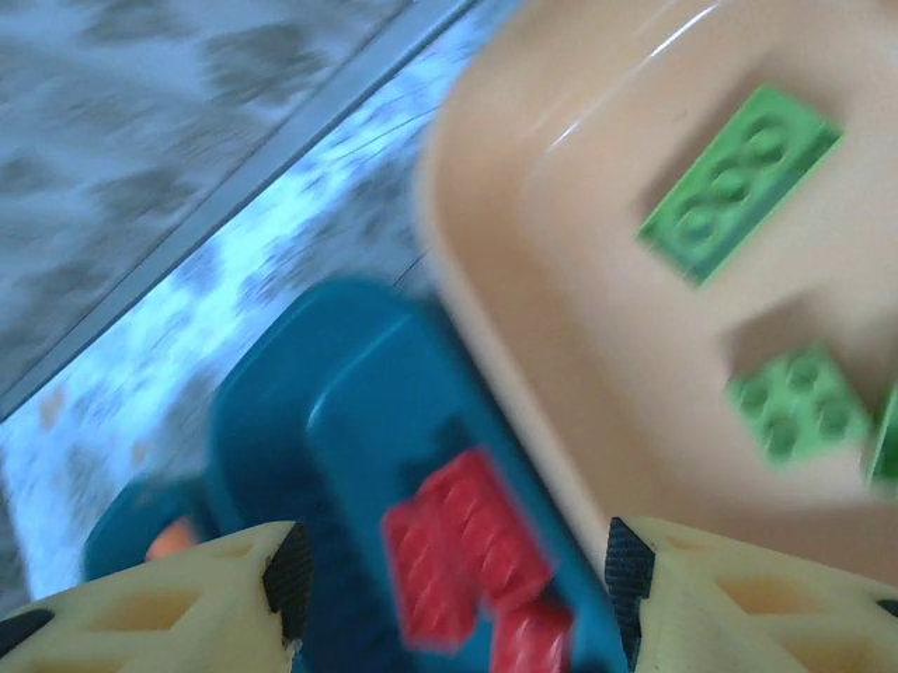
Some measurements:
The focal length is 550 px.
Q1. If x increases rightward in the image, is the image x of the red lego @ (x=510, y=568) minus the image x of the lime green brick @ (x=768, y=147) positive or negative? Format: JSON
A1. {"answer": "negative"}

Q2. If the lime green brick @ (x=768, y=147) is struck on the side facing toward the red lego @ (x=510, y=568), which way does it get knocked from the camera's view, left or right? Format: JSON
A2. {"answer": "right"}

